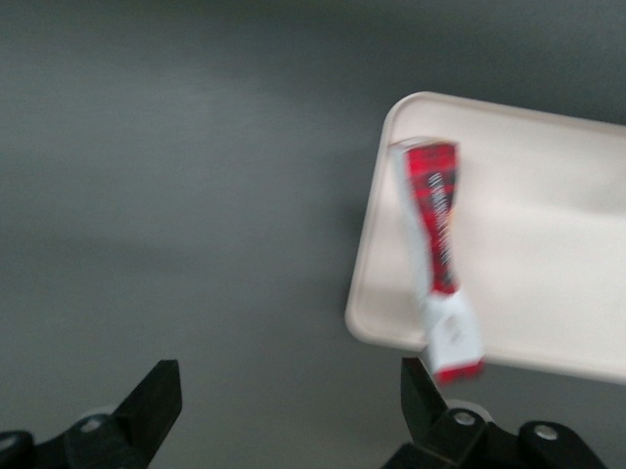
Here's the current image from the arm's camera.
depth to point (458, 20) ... 0.354 meters
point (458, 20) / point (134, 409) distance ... 0.400 meters
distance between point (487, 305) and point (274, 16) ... 0.372 meters
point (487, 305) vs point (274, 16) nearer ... Point (274, 16)
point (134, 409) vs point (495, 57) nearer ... Point (134, 409)
